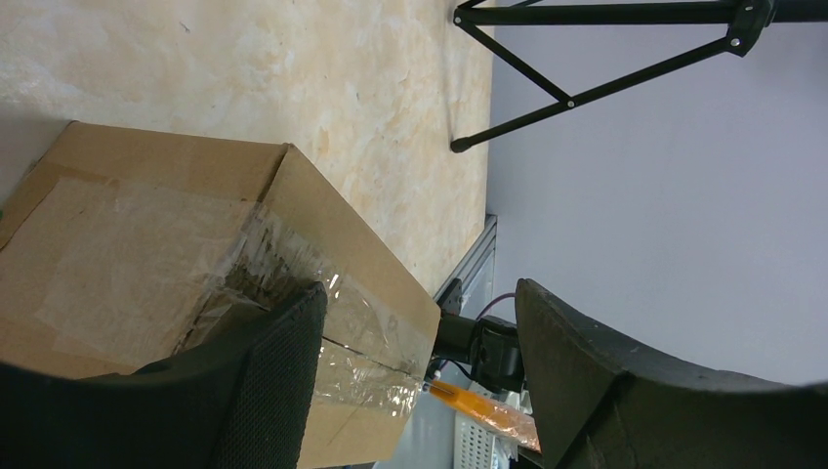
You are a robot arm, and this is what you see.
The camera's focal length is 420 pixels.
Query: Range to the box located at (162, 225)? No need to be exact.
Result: Looks like 5 inches.
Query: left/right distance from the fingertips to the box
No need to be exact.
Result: Close to 3 inches to the left.
